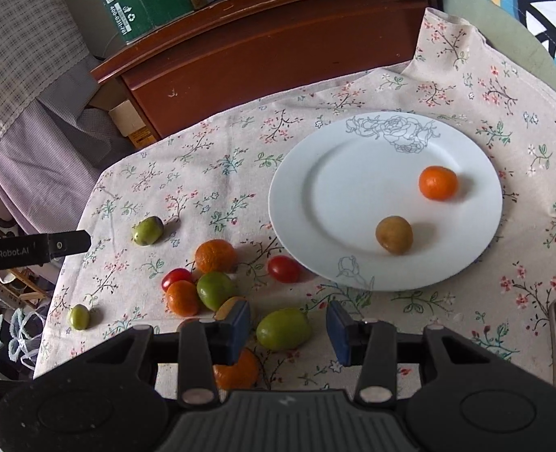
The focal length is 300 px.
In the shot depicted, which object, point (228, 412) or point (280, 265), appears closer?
point (228, 412)

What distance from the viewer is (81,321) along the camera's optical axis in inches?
10.17

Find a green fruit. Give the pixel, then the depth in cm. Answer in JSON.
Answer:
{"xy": [283, 328], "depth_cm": 18.3}

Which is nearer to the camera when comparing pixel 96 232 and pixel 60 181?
pixel 96 232

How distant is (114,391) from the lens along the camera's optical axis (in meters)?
0.052

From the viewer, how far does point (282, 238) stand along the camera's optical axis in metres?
0.234

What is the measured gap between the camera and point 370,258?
0.207 meters

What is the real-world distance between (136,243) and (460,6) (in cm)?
45.9

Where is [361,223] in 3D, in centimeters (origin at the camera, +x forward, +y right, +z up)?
(23.4, 6.6, 0.2)

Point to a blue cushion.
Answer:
(553, 7)

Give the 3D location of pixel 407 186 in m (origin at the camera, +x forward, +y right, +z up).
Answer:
(0.242, 0.111, 0.035)

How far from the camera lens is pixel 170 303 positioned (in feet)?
0.733

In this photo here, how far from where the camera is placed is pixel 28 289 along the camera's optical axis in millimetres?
719

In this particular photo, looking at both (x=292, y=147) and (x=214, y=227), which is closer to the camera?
(x=214, y=227)

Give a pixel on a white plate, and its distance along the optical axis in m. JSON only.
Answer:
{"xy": [318, 190], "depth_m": 0.270}

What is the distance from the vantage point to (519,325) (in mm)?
144

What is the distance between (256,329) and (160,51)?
0.342m

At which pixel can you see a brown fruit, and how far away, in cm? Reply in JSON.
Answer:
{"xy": [393, 234], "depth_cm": 19.4}

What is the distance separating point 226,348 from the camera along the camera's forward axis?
9.2 centimetres

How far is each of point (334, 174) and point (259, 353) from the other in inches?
6.71

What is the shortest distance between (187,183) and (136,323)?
0.178 meters
